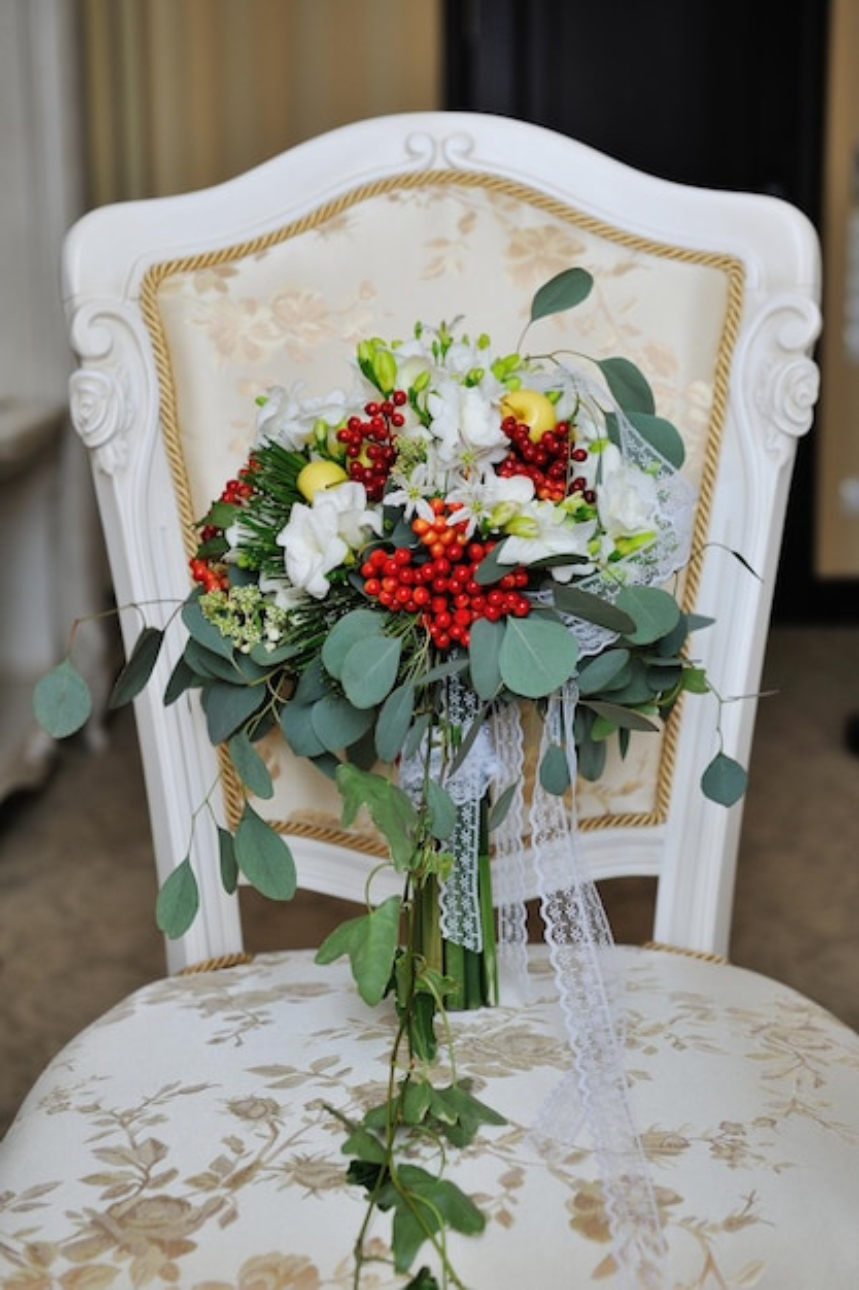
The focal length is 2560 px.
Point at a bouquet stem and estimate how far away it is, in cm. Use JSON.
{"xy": [454, 955], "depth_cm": 153.3}
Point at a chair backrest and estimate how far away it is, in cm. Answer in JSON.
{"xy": [386, 275], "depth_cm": 169.6}
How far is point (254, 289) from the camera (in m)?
1.691
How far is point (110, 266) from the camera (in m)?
1.671
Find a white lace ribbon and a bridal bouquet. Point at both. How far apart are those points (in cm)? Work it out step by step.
White lace ribbon: at (590, 1025), depth ≈ 147.0 cm
Bridal bouquet: at (433, 656), depth ≈ 145.0 cm
Difference in the image plane ≈ 23.0 cm
Depth difference = 147.0 - 145.0 = 2.0 cm
Straight-line distance = sqrt(difference in the image plane^2 + depth difference^2) = sqrt(23.0^2 + 2.0^2) = 23.1 cm
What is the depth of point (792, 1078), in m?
1.463
